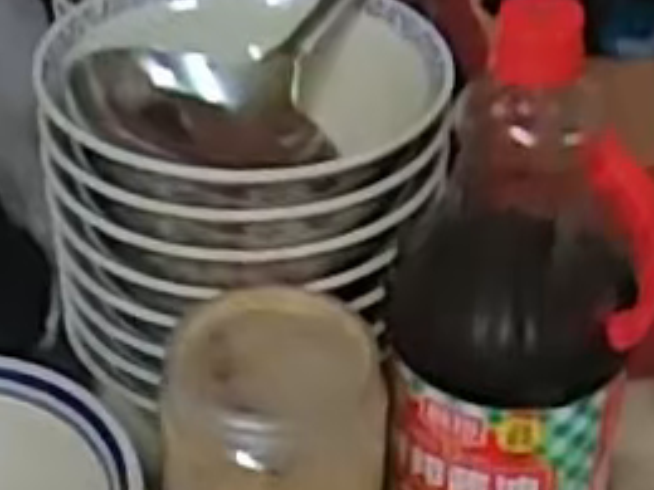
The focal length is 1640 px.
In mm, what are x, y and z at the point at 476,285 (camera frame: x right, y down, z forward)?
(60, 16, 671)

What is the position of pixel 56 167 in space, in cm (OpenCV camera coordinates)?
(-12.3, -3.6, 73.9)

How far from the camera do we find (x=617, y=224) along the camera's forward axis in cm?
66.4

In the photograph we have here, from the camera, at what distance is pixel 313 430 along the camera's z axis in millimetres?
650

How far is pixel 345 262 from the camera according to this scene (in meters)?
0.718

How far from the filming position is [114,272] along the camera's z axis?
73.6 centimetres

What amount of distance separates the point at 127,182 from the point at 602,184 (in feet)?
0.650

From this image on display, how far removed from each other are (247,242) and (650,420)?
26.2 cm

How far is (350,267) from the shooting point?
72.0 centimetres

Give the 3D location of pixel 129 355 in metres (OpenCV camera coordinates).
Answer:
(-0.093, 0.052, 0.765)

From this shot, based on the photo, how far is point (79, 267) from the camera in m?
0.760

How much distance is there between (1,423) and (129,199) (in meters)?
0.113

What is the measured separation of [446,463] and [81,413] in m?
0.159

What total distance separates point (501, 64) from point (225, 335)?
0.508ft

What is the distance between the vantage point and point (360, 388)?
67.5 centimetres

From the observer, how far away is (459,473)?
2.328 ft

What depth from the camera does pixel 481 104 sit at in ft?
2.218

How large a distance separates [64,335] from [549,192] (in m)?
0.289
